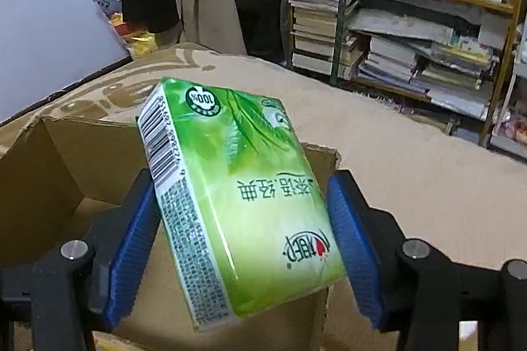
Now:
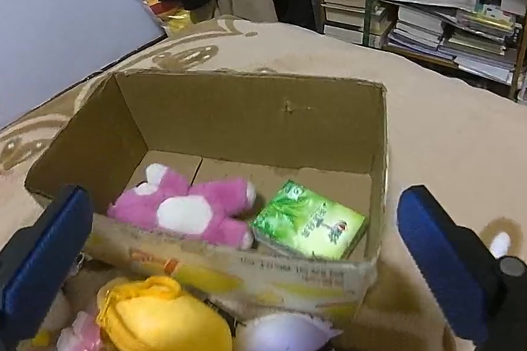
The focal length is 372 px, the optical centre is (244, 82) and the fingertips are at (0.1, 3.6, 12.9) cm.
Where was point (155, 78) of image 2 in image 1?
[87, 125]
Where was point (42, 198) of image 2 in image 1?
out of view
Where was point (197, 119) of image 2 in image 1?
[131, 173]
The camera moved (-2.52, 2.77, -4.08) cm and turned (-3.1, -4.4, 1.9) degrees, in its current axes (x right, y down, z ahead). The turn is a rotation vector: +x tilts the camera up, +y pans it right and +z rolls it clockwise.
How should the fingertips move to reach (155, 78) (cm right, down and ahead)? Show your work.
Match in image 1: (87, 125)
Lens distortion: too large to triangulate
Depth ≈ 32.4 cm
Right of the camera ≈ -7.9 cm
Down from the camera ≈ -0.3 cm
Offset = (right, down, depth) - fingertips = (-7.9, -0.3, 32.4) - (0.1, 3.6, 12.9) = (-8.0, -3.9, 19.5) cm
Would the fingertips close on that exact spot? no
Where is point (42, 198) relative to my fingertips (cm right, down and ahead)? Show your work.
Match in image 1: out of view, so can't triangulate
Depth ≈ 22.9 cm
Right of the camera ≈ -14.6 cm
Down from the camera ≈ 8.3 cm
Offset = (right, down, depth) - fingertips = (-14.6, 8.3, 22.9) - (0.1, 3.6, 12.9) = (-14.7, 4.7, 10.0) cm
Would the fingertips close on that exact spot? no
